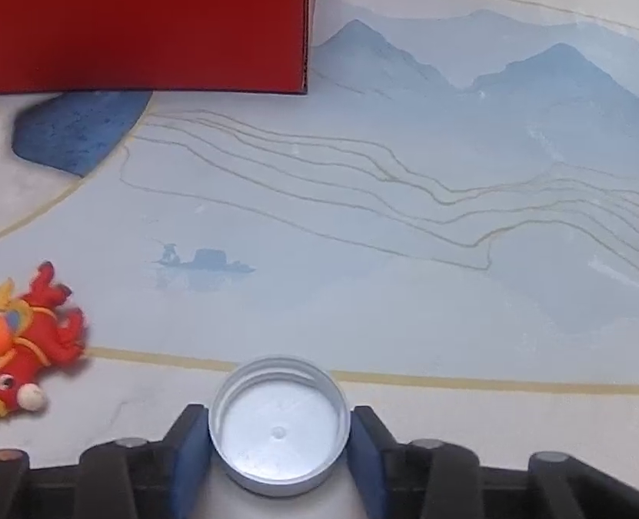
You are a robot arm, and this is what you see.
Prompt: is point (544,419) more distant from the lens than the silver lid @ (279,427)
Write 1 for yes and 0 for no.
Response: 1

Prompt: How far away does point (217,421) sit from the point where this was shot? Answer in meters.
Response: 0.142m

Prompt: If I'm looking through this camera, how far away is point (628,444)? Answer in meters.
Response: 0.171m

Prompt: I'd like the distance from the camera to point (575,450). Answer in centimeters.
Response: 17.0cm

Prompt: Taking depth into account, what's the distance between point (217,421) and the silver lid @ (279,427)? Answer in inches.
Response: 0.6in

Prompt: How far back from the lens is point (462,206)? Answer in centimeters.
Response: 23.2cm

